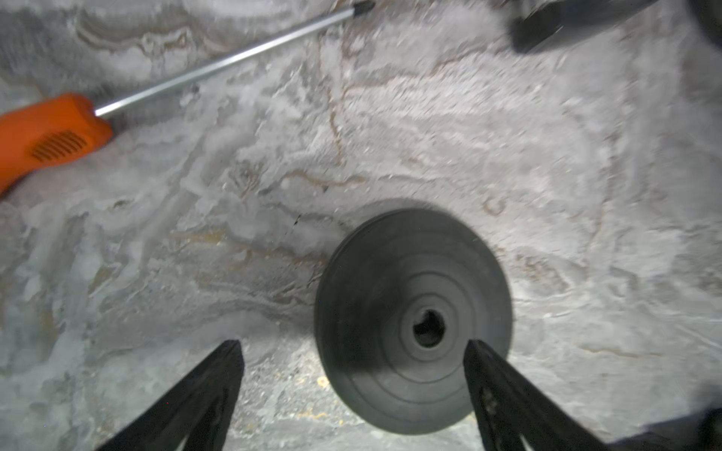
### Give the range difference of the point at (571, 294) relative to the point at (476, 335).
Around 2.8 centimeters deeper.

### What is the distance between the camera and the point at (461, 309)?
The point at (461, 309) sits about 13.2 centimeters away.

### Estimate depth: the point at (586, 277).
Depth: 16.2 centimeters.

